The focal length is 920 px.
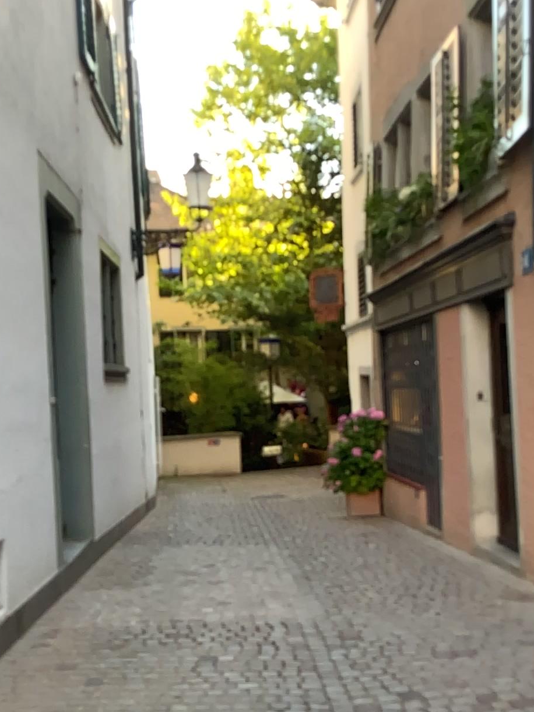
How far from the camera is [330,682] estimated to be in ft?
13.7

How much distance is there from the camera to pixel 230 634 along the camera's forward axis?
4.94 meters

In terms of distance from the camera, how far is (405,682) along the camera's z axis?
4168 millimetres

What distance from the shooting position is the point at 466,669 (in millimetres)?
4314
